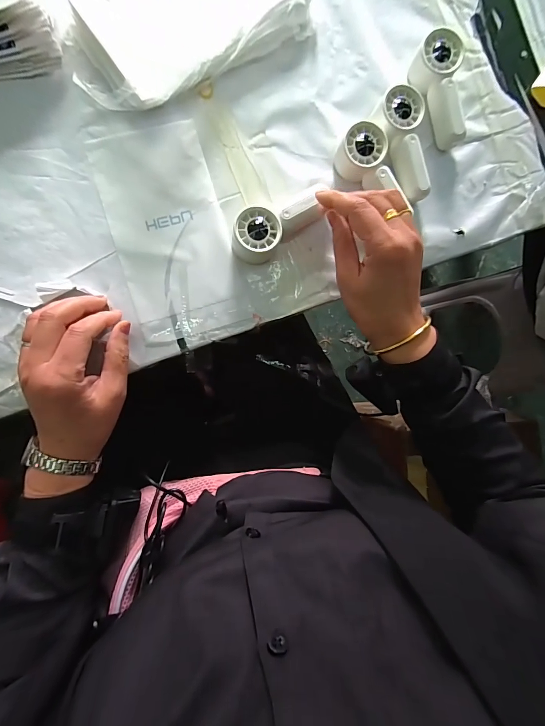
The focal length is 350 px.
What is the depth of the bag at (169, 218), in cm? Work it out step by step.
Edge pixels: (129, 131), (196, 343)
True span: about 22.4 cm
Span in pixels = sqrt((196 - 129)^2 + (343 - 131)^2) = 222 px
Depth = focal length * true span / span in pixels = 350 * 22.4 / 222 = 35.3 cm
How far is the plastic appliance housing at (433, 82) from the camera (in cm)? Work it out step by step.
Edge pixels: (438, 28), (440, 150)
True span: about 13.2 cm
Span in pixels = sqrt((440 - 438)^2 + (150 - 28)^2) = 122 px
Depth = focal length * true span / span in pixels = 350 * 13.2 / 122 = 37.9 cm
